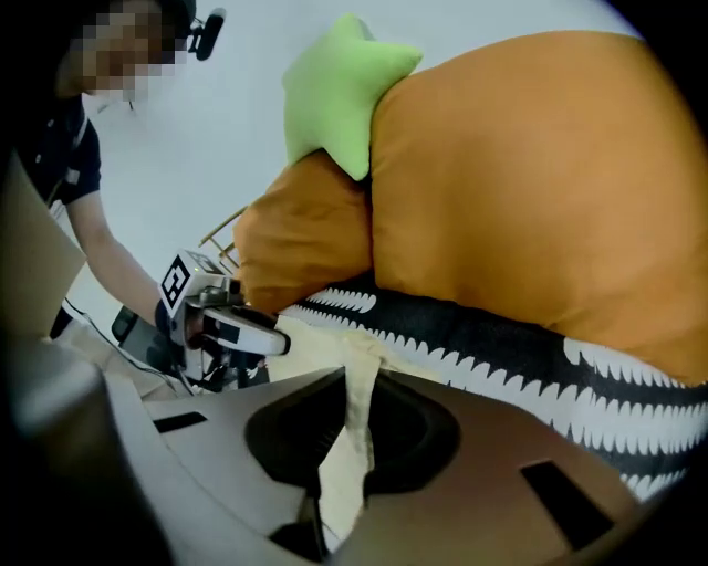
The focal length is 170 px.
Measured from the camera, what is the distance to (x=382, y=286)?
0.296m

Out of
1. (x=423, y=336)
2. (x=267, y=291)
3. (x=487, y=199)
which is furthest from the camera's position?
(x=267, y=291)

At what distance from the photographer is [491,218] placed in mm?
131

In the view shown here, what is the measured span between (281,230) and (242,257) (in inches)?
7.82

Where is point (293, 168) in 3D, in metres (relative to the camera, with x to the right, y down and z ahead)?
(-0.143, -0.259, 0.325)

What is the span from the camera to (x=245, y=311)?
19.6cm

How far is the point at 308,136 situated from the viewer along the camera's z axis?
0.257m

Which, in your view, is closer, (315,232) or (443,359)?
(443,359)

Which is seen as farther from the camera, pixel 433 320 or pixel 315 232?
pixel 315 232

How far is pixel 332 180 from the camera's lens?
30.7 centimetres

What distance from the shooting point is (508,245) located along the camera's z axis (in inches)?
4.84

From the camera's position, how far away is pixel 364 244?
338 mm

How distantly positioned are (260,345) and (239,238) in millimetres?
469

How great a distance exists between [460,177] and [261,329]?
10.15 inches

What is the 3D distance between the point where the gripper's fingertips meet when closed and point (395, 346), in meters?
0.121

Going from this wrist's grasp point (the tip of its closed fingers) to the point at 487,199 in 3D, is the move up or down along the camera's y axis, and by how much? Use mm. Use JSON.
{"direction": "up", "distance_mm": 134}

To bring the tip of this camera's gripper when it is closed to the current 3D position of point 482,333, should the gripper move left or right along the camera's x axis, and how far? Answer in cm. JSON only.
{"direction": "right", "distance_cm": 14.1}

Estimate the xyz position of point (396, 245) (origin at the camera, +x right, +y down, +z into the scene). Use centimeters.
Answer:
(5.8, -5.2, 23.6)

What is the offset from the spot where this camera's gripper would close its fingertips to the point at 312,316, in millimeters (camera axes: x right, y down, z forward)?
(-89, 23, 244)

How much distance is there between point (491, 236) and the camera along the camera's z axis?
0.441 ft

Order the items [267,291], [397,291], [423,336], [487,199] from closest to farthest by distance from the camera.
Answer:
[487,199], [423,336], [397,291], [267,291]

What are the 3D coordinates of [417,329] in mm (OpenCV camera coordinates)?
(79, 62, 204)

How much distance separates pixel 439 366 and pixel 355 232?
27.5 centimetres

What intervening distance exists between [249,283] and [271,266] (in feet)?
0.372

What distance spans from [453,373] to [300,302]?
37.1 cm

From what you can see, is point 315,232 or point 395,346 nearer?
point 395,346

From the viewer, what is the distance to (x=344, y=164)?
0.874ft
